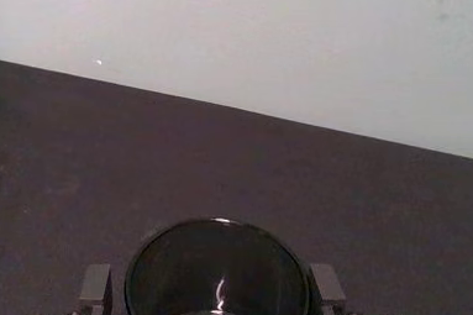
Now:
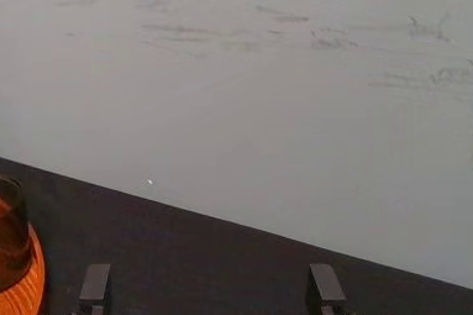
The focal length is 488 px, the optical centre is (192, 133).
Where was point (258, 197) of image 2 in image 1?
[211, 69]
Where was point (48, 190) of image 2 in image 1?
out of view
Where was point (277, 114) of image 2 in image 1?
out of view
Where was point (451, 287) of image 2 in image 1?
[412, 150]
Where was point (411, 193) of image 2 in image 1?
[372, 51]
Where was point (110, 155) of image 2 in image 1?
[55, 35]
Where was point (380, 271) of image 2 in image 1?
[339, 138]
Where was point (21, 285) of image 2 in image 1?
out of view
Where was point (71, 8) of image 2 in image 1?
out of view
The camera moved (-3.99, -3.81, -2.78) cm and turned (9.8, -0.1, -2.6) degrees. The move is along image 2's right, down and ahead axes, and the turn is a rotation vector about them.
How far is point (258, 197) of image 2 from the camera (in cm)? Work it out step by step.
Same point in image 1: (211, 69)
Lens distortion: small
Corrected for the turn = (211, 69) rotated by (-9.8, 0.1, 2.6) degrees = (213, 154)
Parallax in x = 213 - 258 = -45 px
Pixels from centre = 213 - 192 = 21 px
Depth = (focal length * move right - pixels from centre * move ahead) / parallax = (488 * (-3.99) - 21 * (-2.78)) / (-45) = (-1947.12 - (-58.38)) / (-45) = -1888.74 / (-45) = 42.0 cm
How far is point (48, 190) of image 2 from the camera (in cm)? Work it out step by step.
Same point in image 1: out of view, so can't triangulate
Estimated depth ~ 46.6 cm
